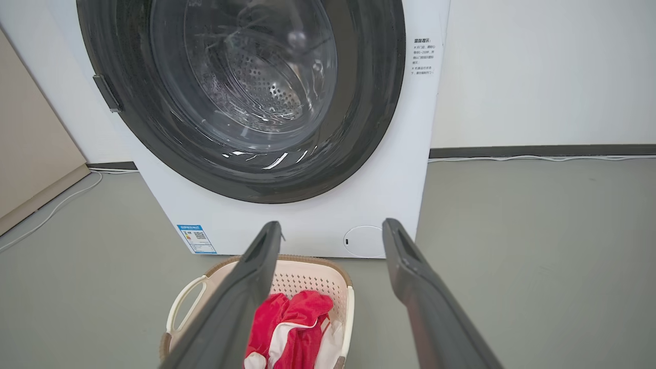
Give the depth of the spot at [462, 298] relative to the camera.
about 22.1 in
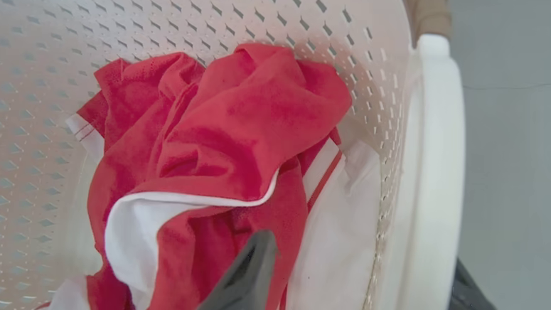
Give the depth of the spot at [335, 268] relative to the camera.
about 8.2 in
